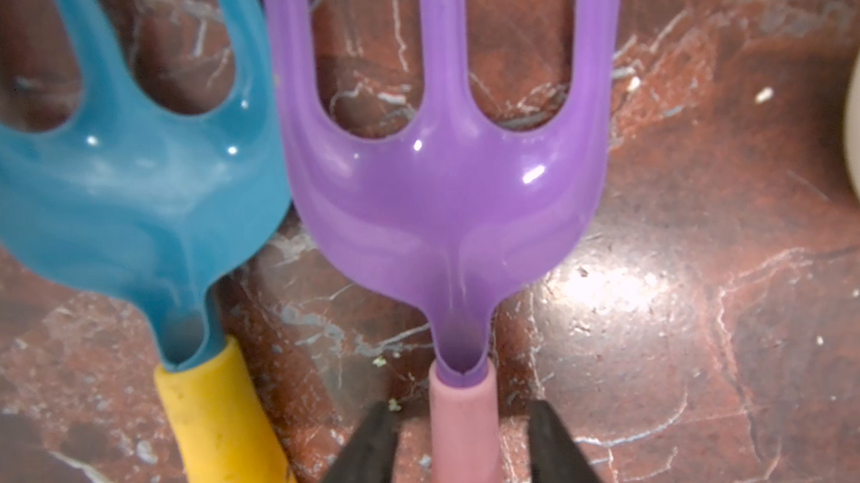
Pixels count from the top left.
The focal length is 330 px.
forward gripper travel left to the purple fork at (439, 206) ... 0.005 m
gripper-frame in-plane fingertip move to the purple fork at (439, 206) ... Left: 0.005 m and up: 0.060 m
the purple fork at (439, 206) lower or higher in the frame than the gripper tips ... Higher
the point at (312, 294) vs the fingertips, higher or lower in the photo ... Higher
